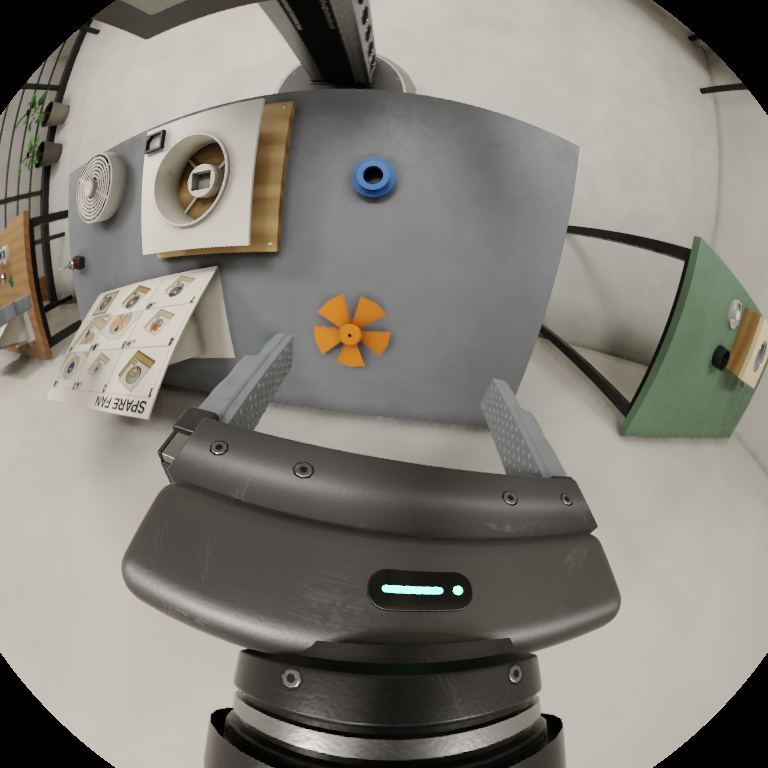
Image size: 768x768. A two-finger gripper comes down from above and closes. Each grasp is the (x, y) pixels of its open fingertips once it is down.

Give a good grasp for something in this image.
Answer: [[347, 187], [401, 169]]

